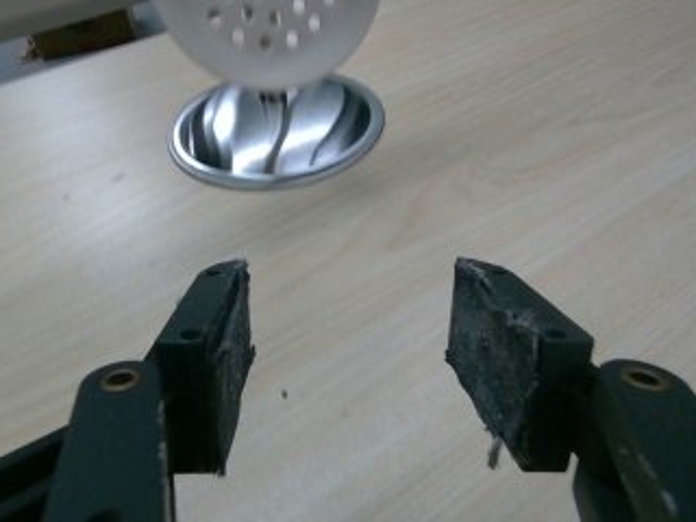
Say the depth of point x=105, y=57.
Answer: 413 mm.
Which is further off, point x=377, y=418 or point x=135, y=29?
Answer: Point x=135, y=29.
Could you estimate how far the holed spoon @ x=272, y=33 is from the camera?
Answer: 216 mm.
depth of point x=642, y=390
Answer: 65 mm.
What distance is point x=364, y=209 from the camera at?
Answer: 265 mm.
